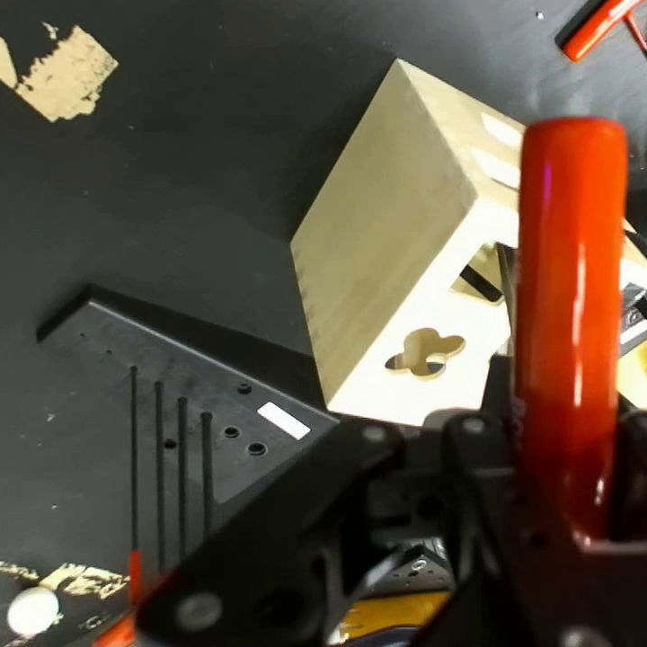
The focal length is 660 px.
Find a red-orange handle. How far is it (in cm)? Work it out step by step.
Location: (574, 296)
Edges: (514, 326), (619, 329)
Size in the image = √((619 − 514)² + (329 − 326)²) = 105 px
Real size ≈ 1.9 cm
Depth = focal length × real size ÷ size in the image = 660 × 1.9 ÷ 105 = 11.9 cm
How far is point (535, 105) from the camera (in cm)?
41.0
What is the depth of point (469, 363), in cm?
36.2
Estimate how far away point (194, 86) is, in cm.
34.7
